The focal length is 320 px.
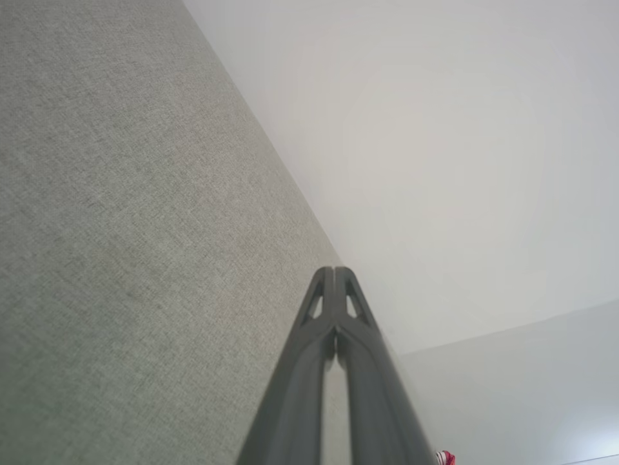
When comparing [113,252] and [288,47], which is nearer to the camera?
[113,252]

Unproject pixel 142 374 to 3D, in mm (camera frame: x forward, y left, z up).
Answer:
(167, 84, -72)

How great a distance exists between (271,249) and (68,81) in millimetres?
181

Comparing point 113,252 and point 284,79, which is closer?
point 113,252

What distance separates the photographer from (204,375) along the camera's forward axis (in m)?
0.193

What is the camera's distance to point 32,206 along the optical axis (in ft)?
0.492

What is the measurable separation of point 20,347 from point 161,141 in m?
0.148

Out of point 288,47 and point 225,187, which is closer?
point 225,187

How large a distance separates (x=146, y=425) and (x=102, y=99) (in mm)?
189

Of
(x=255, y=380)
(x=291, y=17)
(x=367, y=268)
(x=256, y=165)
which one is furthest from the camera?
(x=367, y=268)

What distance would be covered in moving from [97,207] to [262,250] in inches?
5.13

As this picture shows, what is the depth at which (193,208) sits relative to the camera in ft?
0.761

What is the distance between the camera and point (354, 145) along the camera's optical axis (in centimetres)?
56.4

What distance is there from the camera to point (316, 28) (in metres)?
0.473

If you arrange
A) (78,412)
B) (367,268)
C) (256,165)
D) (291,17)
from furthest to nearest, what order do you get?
(367,268), (291,17), (256,165), (78,412)

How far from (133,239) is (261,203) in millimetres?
139

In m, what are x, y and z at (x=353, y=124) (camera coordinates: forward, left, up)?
(0.542, -0.076, 0.187)

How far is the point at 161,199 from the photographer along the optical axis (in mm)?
211

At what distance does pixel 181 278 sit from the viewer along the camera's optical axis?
0.203 meters

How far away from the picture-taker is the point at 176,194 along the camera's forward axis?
0.736ft

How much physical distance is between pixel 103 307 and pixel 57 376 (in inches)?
1.31

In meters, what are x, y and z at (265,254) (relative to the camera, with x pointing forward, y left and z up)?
(0.284, 0.038, -0.019)

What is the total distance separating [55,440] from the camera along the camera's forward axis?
0.432 ft
